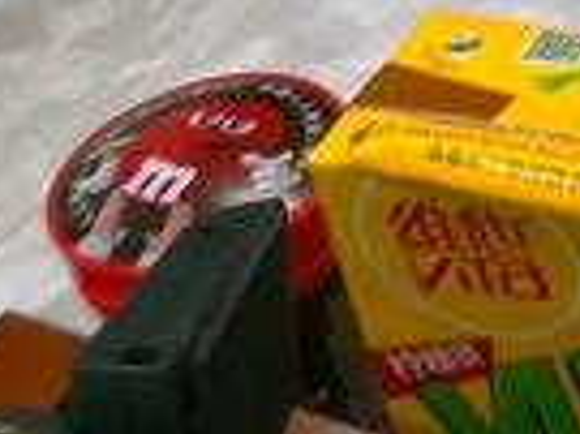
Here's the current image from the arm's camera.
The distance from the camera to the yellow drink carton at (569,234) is 112 millimeters.
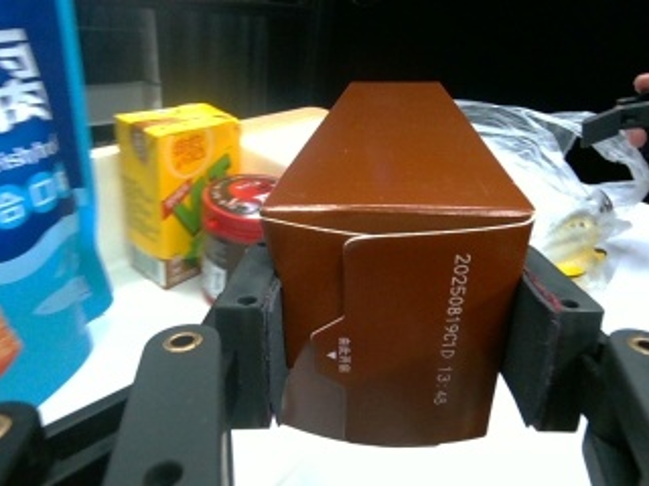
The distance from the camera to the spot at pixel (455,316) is 81 millimeters.
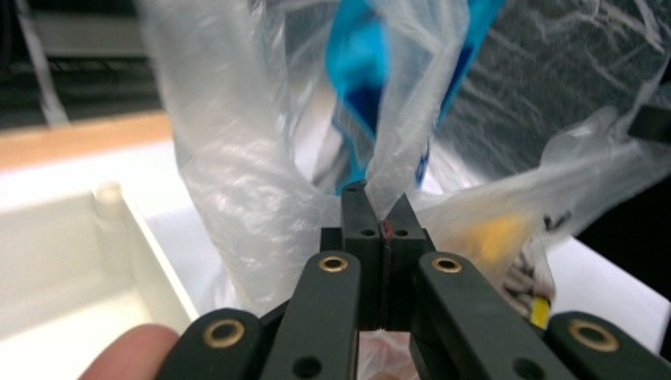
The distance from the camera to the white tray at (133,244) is 233 millimeters.
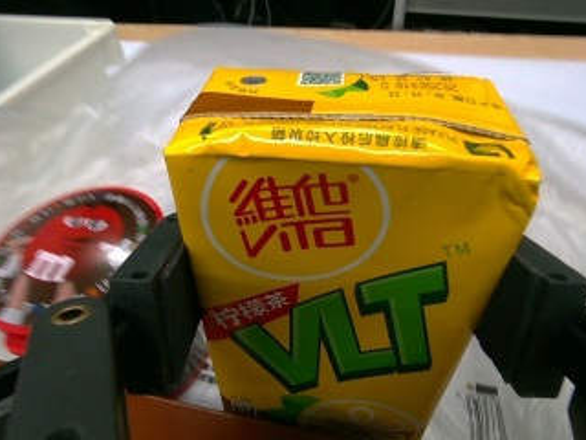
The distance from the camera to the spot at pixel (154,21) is 1399 millimeters.
